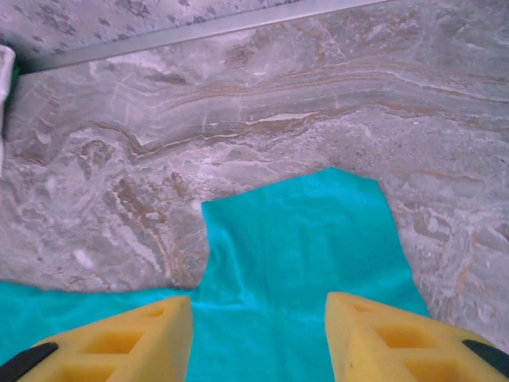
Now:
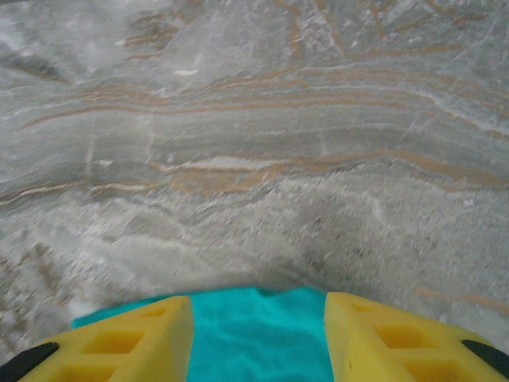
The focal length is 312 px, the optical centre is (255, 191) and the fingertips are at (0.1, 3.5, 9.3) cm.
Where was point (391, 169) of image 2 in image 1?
[374, 111]
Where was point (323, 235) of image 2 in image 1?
[339, 147]
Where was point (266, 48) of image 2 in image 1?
[304, 57]
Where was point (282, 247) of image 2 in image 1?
[316, 156]
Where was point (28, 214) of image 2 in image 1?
[167, 157]
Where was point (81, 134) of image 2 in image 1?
[199, 110]
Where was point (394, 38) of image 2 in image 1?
[372, 46]
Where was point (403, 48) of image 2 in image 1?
[377, 51]
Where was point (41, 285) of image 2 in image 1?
[175, 194]
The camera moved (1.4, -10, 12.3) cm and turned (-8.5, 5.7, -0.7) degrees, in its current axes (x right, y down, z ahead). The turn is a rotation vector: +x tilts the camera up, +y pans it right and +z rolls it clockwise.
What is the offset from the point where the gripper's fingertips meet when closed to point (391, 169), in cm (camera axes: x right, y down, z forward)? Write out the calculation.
In image 1: (374, 111)
Lens distortion: small
With the camera's turn undone = (374, 111) rotated by (8.5, -5.7, 0.7) degrees = (346, 64)
Shift in y = 64 - 169 = -105 px
Pixels from centre = 64 - 191 = -127 px
Depth = (focal length * move down - pixels from centre * move ahead) / shift = (312 * (-10) - (-127) * 12.3) / (-105) = (-3120 - (-1562.1)) / (-105) = -1557.9 / (-105) = 14.8 cm
Right of the camera = (x - centre x) * depth / focal length = (391 - 255) * 14.8 / 312 = 6.5 cm
Down from the camera = (y - centre y) * depth / focal length = (169 - 191) * 14.8 / 312 = -1.0 cm
Offset = (right, down, depth) - fingertips = (6.5, -1.0, 14.8) - (0.1, 3.5, 9.3) = (6.4, -4.5, 5.5) cm
Between the fingers? no
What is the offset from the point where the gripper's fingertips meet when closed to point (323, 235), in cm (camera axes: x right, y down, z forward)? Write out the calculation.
In image 1: (339, 147)
Lens distortion: small
With the camera's turn undone = (339, 147) rotated by (8.5, -5.7, 0.7) degrees = (309, 101)
Shift in y = 101 - 235 = -134 px
Pixels from centre = 101 - 191 = -90 px
Depth = (focal length * move down - pixels from centre * move ahead) / shift = (312 * (-10) - (-90) * 12.3) / (-134) = (-3120 - (-1107)) / (-134) = -2013 / (-134) = 15.0 cm
Right of the camera = (x - centre x) * depth / focal length = (323 - 255) * 15.0 / 312 = 3.3 cm
Down from the camera = (y - centre y) * depth / focal length = (235 - 191) * 15.0 / 312 = 2.1 cm
Offset = (right, down, depth) - fingertips = (3.3, 2.1, 15.0) - (0.1, 3.5, 9.3) = (3.2, -1.4, 5.7) cm
Between the fingers? no
